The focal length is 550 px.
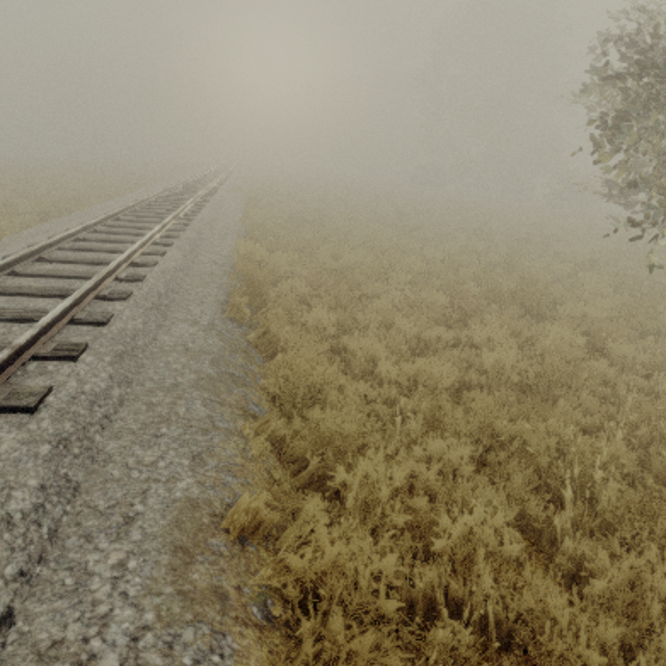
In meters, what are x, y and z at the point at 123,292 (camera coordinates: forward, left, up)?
(7.60, 2.97, 0.62)

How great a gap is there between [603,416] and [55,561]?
5760mm

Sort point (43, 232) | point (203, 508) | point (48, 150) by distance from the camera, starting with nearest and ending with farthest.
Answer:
point (203, 508), point (43, 232), point (48, 150)

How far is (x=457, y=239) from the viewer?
17860mm

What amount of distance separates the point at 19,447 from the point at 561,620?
355cm

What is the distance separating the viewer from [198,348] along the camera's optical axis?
6440 mm

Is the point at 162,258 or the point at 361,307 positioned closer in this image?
the point at 361,307

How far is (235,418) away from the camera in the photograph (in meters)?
5.15

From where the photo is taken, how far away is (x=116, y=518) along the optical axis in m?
3.56

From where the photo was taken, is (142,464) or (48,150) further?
(48,150)

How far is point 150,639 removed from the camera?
9.30ft

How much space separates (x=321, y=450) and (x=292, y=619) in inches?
62.2

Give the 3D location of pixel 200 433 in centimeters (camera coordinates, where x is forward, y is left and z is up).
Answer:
(469, 112, -80)

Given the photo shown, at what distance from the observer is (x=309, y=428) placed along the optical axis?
16.7ft

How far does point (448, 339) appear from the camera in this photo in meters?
8.21

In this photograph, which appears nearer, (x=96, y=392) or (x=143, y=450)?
(x=143, y=450)

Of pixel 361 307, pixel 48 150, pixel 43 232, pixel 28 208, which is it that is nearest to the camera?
pixel 361 307

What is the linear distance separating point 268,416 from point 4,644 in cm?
276

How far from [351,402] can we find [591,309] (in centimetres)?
592

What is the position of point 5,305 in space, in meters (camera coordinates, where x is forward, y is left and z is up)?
(6.74, 4.13, 0.38)

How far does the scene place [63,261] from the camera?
358 inches
